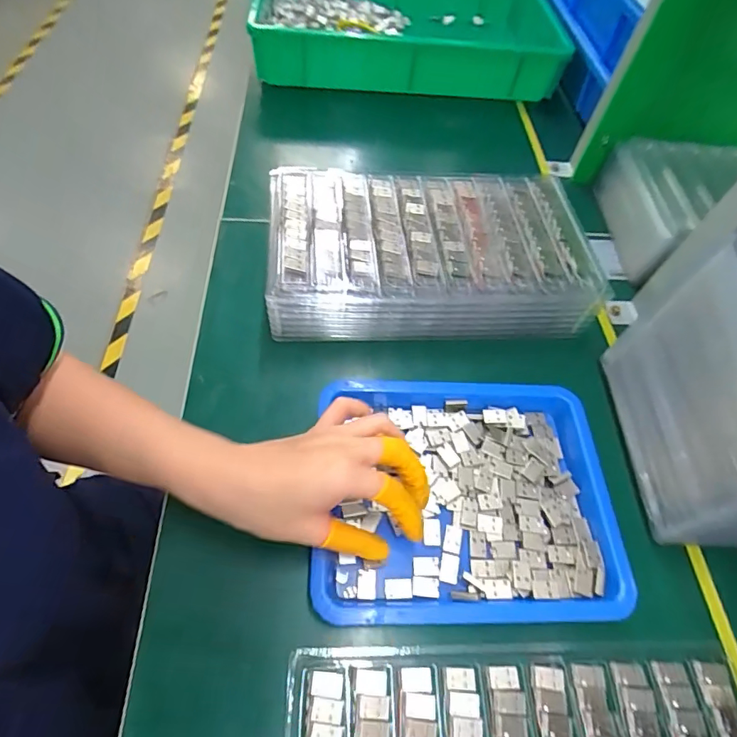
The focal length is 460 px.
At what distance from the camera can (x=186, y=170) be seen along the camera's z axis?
1.934 meters

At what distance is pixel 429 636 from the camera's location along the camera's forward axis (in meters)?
0.306

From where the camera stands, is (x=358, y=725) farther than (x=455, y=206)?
No

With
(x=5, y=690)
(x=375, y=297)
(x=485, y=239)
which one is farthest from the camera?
(x=485, y=239)

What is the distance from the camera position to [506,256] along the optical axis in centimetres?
41.3

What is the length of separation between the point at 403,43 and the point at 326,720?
717mm

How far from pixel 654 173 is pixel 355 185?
37.1cm

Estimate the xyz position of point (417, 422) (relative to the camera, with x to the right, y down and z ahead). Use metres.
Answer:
(0.041, 0.045, 0.374)

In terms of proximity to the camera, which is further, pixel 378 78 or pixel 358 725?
pixel 378 78

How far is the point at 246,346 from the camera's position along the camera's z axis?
419mm

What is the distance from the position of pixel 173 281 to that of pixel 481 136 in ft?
4.421

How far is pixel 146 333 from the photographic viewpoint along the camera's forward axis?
4.997ft

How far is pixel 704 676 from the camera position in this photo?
0.976ft

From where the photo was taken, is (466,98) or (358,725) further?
(466,98)

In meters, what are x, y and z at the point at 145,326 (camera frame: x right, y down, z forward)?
(-0.744, -0.139, 1.522)

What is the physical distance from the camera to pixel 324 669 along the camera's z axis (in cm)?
28.5

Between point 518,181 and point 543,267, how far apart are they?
0.400 ft

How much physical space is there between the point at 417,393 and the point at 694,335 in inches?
12.86

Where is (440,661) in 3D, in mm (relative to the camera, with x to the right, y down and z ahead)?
(46, 188, 293)

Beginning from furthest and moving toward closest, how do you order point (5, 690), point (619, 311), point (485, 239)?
point (619, 311) → point (485, 239) → point (5, 690)

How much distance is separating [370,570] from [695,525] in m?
0.231

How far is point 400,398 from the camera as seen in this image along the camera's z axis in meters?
0.379

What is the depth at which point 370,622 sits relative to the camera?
0.283 m
